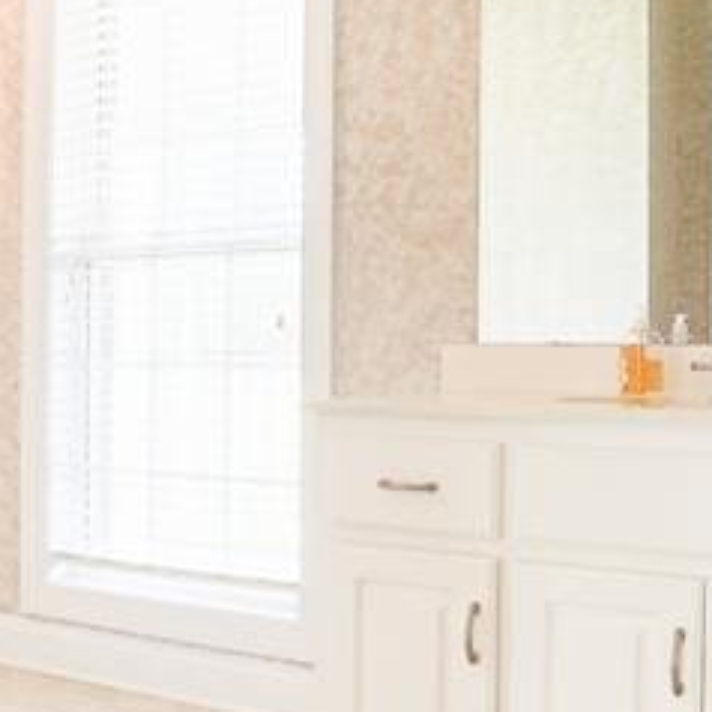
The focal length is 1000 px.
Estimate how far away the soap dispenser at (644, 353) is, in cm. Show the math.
Edges: (642, 313), (642, 403)
Actual size ≈ 18.4 cm
Size in pixels = 403 − 313 = 90 px
Depth = focal length × actual size / size in pixels = 1000 × 18.4 / 90 = 204.4 cm
